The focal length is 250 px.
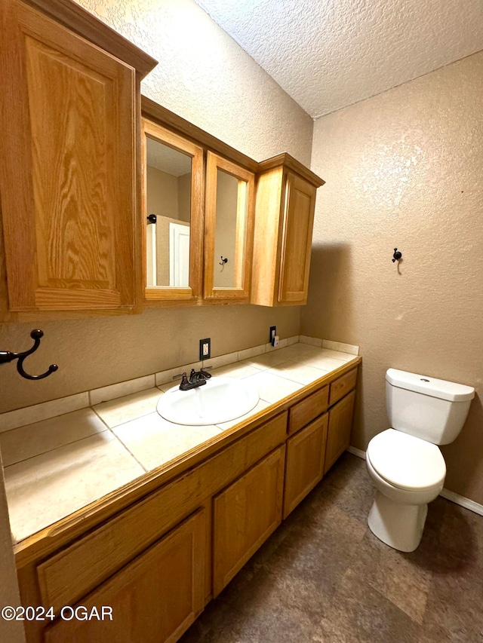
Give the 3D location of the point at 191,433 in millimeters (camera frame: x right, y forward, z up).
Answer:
(-180, 911, -404)

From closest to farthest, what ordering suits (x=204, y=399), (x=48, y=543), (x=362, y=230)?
1. (x=48, y=543)
2. (x=204, y=399)
3. (x=362, y=230)

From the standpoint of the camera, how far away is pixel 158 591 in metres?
0.80

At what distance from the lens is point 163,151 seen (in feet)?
3.50

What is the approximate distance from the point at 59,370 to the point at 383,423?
80.5 inches

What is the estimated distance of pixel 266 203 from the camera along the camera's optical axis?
1.43 meters

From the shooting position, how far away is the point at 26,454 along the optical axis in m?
0.78

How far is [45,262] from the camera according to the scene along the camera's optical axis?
0.66m

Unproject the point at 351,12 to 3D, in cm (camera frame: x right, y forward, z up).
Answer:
(53, 123, 150)

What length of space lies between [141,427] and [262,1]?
2005mm

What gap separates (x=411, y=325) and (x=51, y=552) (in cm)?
198

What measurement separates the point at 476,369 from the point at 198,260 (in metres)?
1.71

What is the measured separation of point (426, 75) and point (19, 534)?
268cm

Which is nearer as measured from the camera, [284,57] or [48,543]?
[48,543]

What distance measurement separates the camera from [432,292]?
1590 mm

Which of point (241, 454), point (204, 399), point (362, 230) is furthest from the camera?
point (362, 230)

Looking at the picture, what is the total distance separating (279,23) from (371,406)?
7.85ft

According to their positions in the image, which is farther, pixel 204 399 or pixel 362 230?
pixel 362 230

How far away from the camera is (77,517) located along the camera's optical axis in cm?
59

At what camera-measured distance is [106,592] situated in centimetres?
66

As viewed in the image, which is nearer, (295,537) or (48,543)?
(48,543)

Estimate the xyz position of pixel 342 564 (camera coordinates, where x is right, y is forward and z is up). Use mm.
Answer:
(497, 1253, -1200)

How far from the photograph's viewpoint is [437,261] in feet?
5.13
